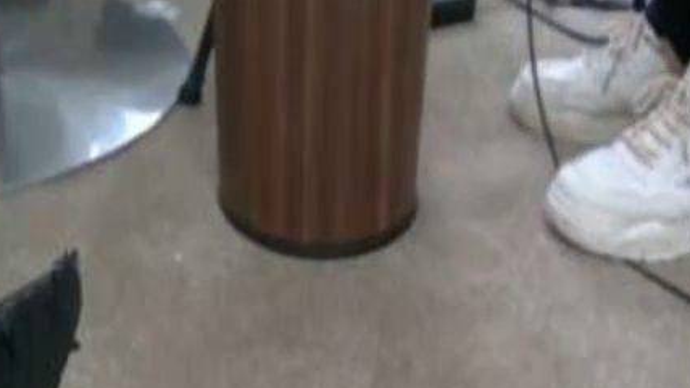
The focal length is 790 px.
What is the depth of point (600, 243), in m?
0.825
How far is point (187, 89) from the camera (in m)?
1.047
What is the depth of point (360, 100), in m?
0.747
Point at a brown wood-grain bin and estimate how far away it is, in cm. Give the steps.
Pixel: (320, 50)
Edge pixels: (213, 50), (425, 55)
Apparent size = √((425 − 213)² + (55 − 50)²) = 212 px
True size ≈ 21.1 cm
Depth = focal length × true size ÷ apparent size = 790 × 21.1 ÷ 212 = 78.6 cm
